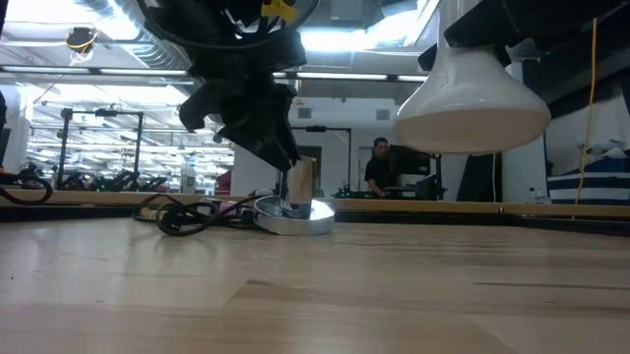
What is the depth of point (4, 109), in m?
0.400
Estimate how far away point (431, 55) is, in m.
0.236
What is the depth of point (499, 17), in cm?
19.1
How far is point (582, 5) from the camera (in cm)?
17.9
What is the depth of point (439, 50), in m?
0.237
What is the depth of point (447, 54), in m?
0.238
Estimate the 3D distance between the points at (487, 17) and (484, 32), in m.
0.009
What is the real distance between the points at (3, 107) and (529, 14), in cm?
55.3
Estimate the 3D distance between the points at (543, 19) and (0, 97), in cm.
55.6
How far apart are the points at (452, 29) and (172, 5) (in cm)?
30.0
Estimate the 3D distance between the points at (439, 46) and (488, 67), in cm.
4.4
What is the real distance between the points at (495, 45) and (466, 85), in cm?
6.6
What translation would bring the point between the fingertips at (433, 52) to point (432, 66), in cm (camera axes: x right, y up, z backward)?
0.6, -0.3, -1.8
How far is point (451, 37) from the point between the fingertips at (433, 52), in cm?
2.2
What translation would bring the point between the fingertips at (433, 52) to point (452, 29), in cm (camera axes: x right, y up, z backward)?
0.3, 0.5, 2.2
